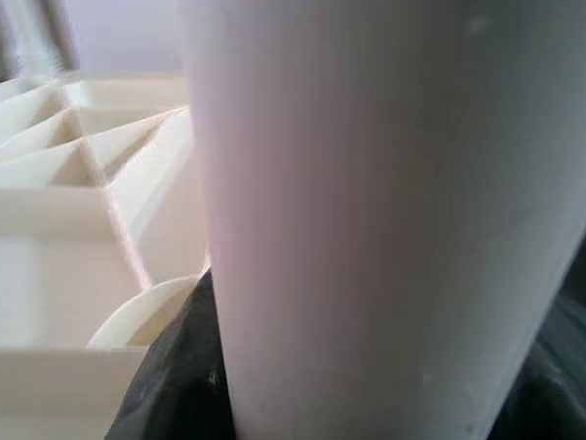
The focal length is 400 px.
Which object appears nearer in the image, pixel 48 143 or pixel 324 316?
pixel 324 316

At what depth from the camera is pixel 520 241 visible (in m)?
0.048

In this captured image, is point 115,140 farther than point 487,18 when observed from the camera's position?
Yes

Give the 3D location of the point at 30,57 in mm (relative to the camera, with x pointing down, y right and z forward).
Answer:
(-167, -270, 408)

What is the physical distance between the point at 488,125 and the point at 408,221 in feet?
0.043

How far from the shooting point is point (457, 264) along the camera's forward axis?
0.158 feet

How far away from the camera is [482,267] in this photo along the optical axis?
0.049m

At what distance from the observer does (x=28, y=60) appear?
0.407 metres

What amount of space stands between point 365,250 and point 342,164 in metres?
0.011

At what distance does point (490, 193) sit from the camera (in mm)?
43

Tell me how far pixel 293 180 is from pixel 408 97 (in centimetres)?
1.5

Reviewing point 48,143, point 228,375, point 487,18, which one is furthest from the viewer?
point 48,143

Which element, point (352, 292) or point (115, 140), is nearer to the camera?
point (352, 292)

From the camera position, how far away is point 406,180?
0.137 ft

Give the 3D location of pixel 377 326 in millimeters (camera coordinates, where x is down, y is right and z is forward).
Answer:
(14, 11, 52)

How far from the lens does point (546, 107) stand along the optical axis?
39mm

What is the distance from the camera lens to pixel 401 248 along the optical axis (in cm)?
4.7

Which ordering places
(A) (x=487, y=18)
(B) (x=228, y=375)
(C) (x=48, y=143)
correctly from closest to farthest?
(A) (x=487, y=18) < (B) (x=228, y=375) < (C) (x=48, y=143)

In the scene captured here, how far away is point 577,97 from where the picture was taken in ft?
0.130

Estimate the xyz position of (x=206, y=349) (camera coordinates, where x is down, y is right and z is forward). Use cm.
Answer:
(2.0, -1.3, 6.0)
